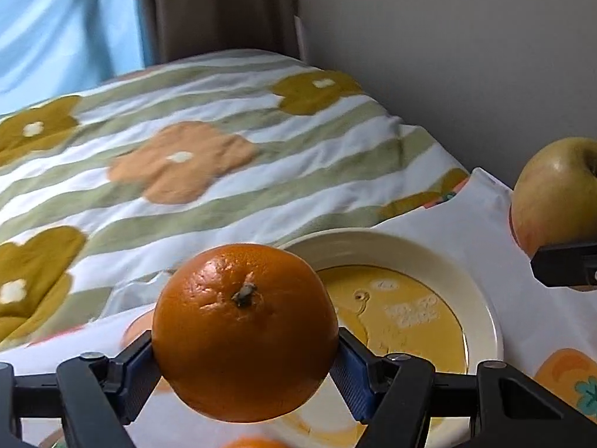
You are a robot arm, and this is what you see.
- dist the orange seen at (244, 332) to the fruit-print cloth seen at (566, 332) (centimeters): 33.1
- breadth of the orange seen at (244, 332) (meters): 0.053
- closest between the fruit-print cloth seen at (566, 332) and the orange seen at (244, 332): orange
